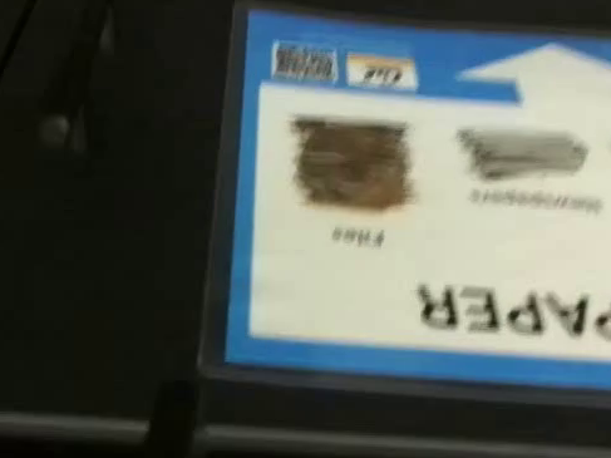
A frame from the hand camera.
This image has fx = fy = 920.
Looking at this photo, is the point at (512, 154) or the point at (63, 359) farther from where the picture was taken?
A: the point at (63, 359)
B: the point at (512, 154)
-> B: the point at (512, 154)
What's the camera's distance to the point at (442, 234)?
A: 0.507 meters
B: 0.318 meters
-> B: 0.318 meters
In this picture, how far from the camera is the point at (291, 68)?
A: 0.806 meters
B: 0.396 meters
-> B: 0.396 meters
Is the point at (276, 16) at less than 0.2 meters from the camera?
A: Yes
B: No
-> B: No
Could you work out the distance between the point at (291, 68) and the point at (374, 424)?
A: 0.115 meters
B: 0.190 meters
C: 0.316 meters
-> B: 0.190 meters
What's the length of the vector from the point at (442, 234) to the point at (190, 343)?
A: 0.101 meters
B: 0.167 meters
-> A: 0.101 meters
